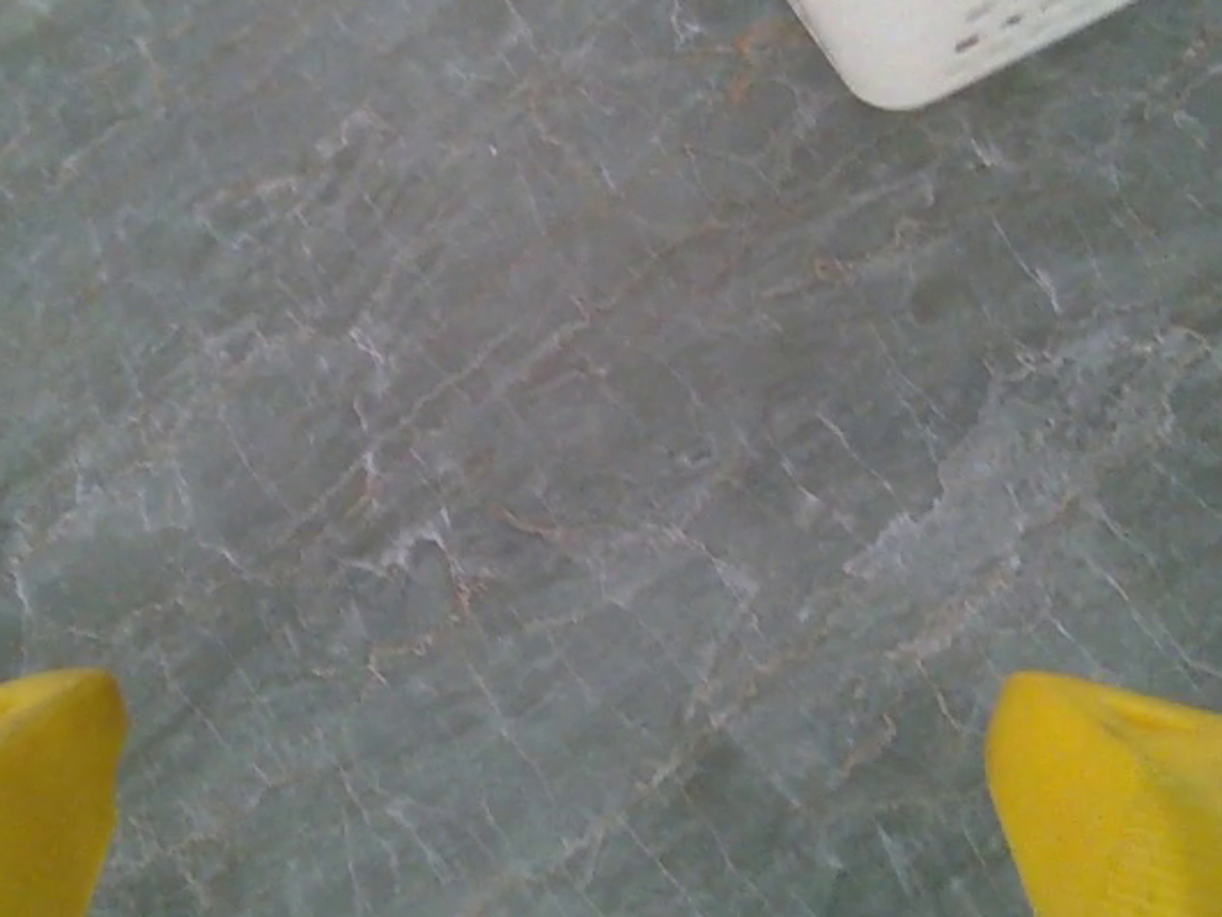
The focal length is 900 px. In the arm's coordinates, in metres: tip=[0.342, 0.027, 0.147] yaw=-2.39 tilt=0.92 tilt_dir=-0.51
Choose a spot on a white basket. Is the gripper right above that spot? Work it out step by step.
White basket: at (892, 28)
Where the gripper would land: (772, 740)
Gap right in the picture ≈ 0.048 m
Gap up in the picture ≈ 0.144 m
Picture right, in the arm's axes = (cos(yaw), sin(yaw)) = (cos(-2.39), sin(-2.39)) = (-0.731, -0.683)
Picture up, in the arm's axes = (-sin(yaw), cos(yaw)) = (0.683, -0.731)
Move = gap right × picture right + gap up × picture up = 0.048 × (-0.731, -0.683) + 0.144 × (0.683, -0.731) = (0.063, -0.138) m
Goal = tip + move = (0.342, 0.027) + (0.063, -0.138) = (0.405, -0.111) m
Distance to move = √(0.063² + (-0.138)²) = 0.152 m
Lined up (within 0.02 m)? 0.152 ≥ 0.02, so no
